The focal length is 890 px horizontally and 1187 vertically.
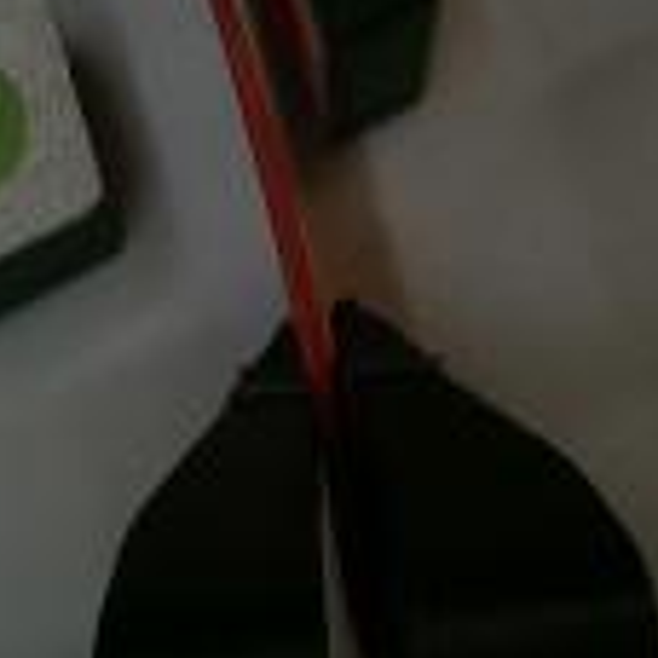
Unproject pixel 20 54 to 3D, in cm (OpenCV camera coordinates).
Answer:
(-5.3, -3.5, 14.8)

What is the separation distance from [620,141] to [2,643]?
0.435 ft

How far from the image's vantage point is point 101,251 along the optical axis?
0.532 ft

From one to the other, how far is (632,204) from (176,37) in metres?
0.091

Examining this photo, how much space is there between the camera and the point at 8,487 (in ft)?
0.539

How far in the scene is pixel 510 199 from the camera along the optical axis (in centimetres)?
16.8

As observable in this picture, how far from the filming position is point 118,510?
6.42 inches

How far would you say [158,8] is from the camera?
0.174 m

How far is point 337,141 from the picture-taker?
0.168m

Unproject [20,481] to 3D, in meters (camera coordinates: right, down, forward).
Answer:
(-0.056, 0.021, 0.164)

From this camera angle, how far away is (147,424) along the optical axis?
16.5 centimetres

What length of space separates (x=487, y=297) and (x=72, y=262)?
2.99 inches

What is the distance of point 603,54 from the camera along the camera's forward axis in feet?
0.562

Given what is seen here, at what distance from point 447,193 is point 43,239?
74mm

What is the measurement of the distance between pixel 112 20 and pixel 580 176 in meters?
0.094

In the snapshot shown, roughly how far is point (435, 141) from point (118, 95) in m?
0.062

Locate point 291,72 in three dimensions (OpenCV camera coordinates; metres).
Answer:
(-0.007, -0.038, 0.173)

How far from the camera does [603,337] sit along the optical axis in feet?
0.538
